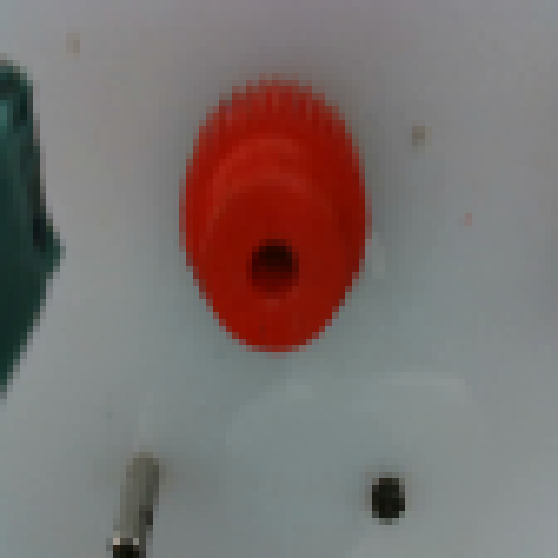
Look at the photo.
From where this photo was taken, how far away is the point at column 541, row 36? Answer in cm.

Around 18.8 centimeters.

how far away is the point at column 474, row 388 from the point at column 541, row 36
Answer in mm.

About 170 millimeters, straight-line.

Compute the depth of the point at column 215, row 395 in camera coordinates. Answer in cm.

It's about 24.7 centimeters away.

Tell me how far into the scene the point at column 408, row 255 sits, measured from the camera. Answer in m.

Depth: 0.223 meters.

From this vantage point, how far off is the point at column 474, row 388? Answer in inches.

Roughly 9.7 inches from the viewpoint.

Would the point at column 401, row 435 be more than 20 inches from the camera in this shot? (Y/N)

N

